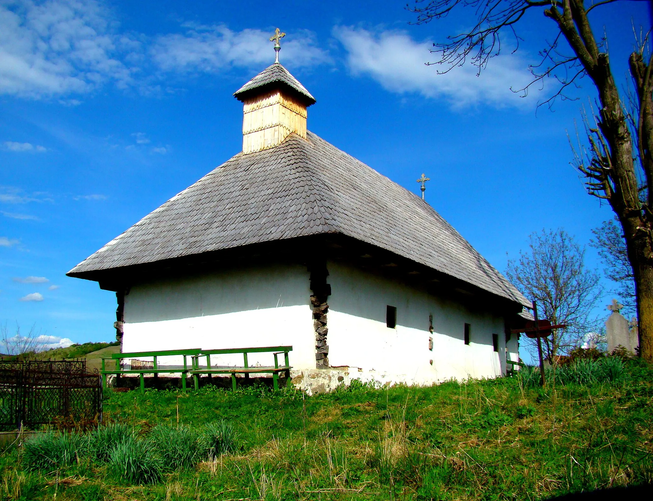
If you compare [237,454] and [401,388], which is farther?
[401,388]

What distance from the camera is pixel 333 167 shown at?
14484 mm

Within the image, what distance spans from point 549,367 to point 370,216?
5.57 metres

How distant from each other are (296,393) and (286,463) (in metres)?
3.83

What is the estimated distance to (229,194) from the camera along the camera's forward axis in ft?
43.2

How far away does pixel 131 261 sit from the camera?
12211 millimetres

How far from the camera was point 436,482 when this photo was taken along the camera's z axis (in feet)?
15.8

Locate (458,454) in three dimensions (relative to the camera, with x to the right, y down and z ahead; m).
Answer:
(1.27, 1.97, 5.23)

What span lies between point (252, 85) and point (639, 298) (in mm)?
10886

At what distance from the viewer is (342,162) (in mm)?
15883

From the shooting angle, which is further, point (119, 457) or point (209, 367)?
point (209, 367)

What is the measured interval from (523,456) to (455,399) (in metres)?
2.52

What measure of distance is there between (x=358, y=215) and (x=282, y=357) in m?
3.47

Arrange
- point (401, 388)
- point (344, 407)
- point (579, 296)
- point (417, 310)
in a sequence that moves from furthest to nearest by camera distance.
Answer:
point (579, 296) > point (417, 310) > point (401, 388) > point (344, 407)

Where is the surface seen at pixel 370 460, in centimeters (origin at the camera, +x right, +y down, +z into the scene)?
(44, 208, 539)

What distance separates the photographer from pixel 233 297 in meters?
11.2

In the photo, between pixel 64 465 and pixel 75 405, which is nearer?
pixel 64 465

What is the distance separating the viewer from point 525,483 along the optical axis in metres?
4.69

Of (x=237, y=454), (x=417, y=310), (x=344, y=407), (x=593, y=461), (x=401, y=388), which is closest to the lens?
(x=593, y=461)

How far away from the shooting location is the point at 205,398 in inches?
373

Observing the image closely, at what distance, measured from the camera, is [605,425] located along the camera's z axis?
566cm

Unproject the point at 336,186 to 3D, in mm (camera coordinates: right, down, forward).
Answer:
(236, -1497, 12766)

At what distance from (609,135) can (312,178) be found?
18.8 feet
